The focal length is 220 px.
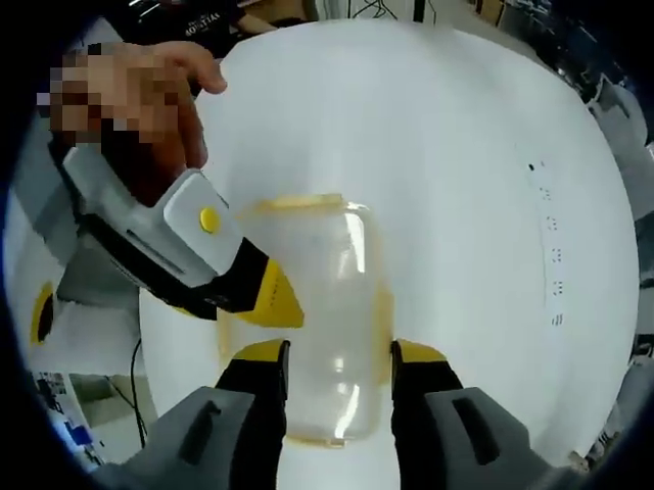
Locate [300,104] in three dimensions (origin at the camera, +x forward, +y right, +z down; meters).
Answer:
(0.253, -0.048, -0.203)

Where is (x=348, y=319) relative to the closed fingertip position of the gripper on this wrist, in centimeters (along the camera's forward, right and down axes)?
(6.5, 0.2, 0.9)

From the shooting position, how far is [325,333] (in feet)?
0.631

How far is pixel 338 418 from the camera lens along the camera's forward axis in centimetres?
17.2

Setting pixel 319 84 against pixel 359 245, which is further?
pixel 319 84

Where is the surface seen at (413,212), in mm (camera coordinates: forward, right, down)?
(203, 78, -36)

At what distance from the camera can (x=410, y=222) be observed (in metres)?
0.202

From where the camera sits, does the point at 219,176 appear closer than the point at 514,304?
No

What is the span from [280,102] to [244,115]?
0.059 meters

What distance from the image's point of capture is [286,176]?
9.06 inches

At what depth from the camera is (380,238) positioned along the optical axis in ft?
0.665

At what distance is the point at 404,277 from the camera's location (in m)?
0.193

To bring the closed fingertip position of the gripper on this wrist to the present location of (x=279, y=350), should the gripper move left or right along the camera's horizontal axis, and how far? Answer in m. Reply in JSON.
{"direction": "left", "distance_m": 0.038}

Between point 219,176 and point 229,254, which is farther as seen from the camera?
point 219,176

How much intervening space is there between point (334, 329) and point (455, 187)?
0.193 metres

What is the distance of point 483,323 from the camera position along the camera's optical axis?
0.564ft

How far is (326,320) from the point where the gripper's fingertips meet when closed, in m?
0.070

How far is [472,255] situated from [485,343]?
9.4 cm

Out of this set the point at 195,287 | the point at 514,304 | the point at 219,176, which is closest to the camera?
the point at 195,287

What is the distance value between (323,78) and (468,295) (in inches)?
14.10

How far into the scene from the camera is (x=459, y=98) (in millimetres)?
227

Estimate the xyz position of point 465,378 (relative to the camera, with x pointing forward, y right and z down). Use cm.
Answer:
(16.3, 13.4, 13.3)

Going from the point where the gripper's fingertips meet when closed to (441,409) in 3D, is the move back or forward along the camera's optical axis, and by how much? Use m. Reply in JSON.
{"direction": "back", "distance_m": 0.083}

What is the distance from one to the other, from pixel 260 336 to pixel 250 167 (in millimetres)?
196

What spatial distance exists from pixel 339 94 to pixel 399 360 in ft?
1.033

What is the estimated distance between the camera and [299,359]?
19.0 cm

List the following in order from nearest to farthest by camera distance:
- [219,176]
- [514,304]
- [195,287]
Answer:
[195,287]
[514,304]
[219,176]
